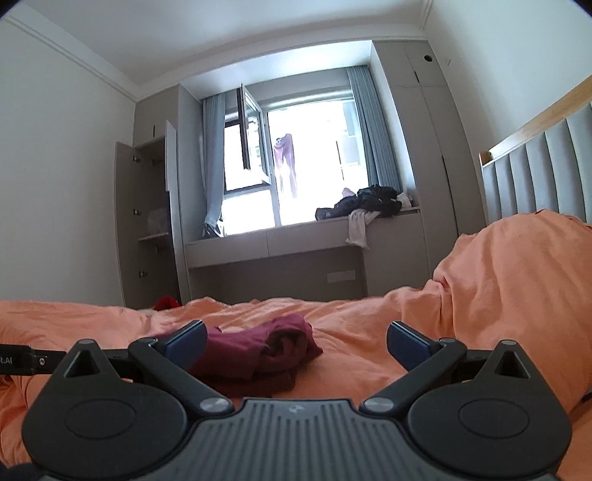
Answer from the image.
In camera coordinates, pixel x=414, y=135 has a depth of 1.75 m.
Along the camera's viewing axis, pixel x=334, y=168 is 2.58 m out.
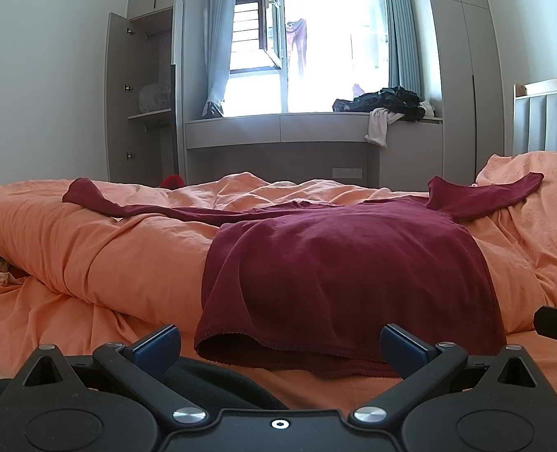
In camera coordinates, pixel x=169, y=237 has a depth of 0.38 m.
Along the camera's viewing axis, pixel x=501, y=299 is 0.30 m out.
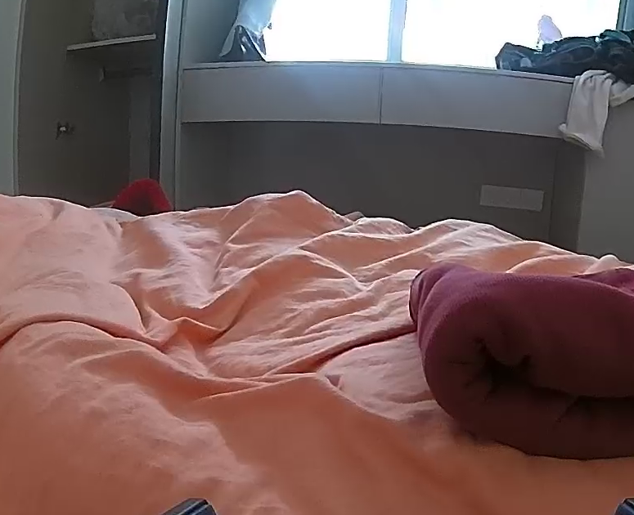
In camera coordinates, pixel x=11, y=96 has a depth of 1.71 m.
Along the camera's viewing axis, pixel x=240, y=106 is 1.86 m out.
